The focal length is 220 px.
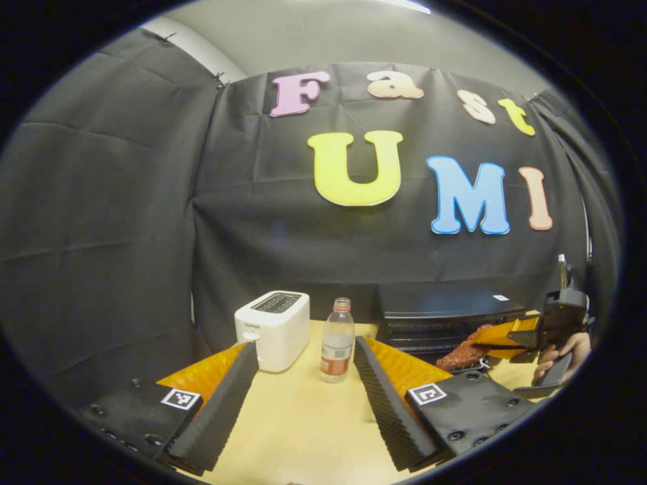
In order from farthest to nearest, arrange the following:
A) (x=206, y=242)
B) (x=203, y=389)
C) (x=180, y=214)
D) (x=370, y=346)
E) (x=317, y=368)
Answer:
1. (x=206, y=242)
2. (x=180, y=214)
3. (x=317, y=368)
4. (x=370, y=346)
5. (x=203, y=389)

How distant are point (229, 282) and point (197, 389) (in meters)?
0.82

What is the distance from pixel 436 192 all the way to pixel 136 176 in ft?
3.48

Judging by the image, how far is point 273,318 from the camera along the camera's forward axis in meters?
0.41

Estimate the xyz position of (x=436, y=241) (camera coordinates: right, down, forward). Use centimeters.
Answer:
(40.6, -0.6, 69.8)

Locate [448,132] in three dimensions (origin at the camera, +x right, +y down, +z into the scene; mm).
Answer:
(541, -519, 678)

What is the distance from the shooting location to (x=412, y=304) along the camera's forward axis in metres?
0.41

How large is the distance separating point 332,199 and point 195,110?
0.85 meters

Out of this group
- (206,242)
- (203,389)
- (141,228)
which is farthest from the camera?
(206,242)

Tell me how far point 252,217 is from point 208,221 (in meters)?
0.20

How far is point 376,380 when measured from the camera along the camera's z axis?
86 mm

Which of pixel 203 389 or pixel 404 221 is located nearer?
pixel 203 389

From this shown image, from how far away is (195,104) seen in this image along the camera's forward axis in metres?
0.71

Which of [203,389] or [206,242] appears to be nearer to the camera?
[203,389]

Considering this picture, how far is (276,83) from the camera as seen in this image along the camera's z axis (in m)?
0.82

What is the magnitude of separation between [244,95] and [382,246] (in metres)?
1.11

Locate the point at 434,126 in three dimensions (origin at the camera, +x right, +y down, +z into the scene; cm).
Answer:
(47.8, -54.1, 68.8)

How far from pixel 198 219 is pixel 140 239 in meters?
0.29

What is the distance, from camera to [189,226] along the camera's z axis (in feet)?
2.38

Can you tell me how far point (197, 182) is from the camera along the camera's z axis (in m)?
0.80

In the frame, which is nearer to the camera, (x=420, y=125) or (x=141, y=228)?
(x=141, y=228)

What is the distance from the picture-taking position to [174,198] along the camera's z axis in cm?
64.9

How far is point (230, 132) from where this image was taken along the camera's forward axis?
0.83 m
